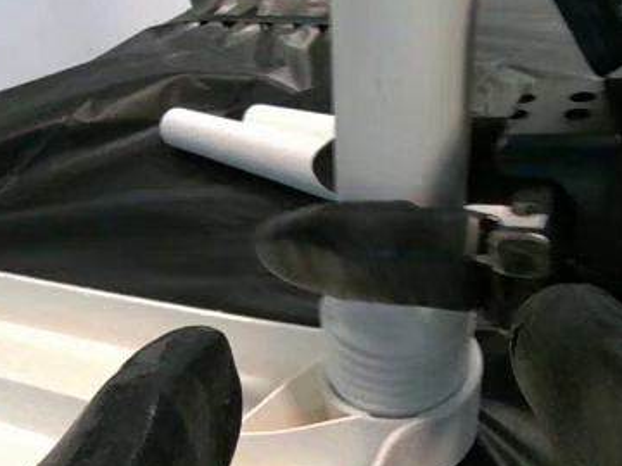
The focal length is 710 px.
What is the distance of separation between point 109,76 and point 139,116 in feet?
0.233

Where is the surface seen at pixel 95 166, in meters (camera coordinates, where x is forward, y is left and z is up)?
(0.378, 0.115, 0.035)

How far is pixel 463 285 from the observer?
14.7 centimetres

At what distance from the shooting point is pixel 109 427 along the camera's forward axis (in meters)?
0.068

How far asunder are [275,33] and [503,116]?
0.348m

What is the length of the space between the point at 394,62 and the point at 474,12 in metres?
0.020

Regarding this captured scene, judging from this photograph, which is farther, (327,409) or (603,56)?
(327,409)

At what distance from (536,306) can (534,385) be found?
0.037ft

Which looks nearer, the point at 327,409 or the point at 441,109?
the point at 441,109

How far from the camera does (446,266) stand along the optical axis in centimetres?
14.5

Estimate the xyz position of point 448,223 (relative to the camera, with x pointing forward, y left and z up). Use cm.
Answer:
(14.4, -2.8, 0.2)

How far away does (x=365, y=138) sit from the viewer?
0.519ft

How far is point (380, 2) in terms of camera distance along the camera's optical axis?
143mm

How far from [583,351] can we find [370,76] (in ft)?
0.282

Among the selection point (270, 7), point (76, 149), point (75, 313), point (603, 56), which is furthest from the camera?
point (270, 7)

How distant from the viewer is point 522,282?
0.146 meters

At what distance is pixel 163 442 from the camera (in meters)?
0.068

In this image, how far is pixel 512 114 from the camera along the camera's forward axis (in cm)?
15.9

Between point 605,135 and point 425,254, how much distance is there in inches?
1.72

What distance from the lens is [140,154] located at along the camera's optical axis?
1.245 feet

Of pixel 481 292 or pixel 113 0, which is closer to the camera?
pixel 481 292

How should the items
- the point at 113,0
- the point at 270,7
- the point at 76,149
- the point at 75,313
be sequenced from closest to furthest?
the point at 75,313 → the point at 76,149 → the point at 270,7 → the point at 113,0

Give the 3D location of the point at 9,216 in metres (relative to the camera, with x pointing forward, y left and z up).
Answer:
(0.352, 0.151, 0.008)
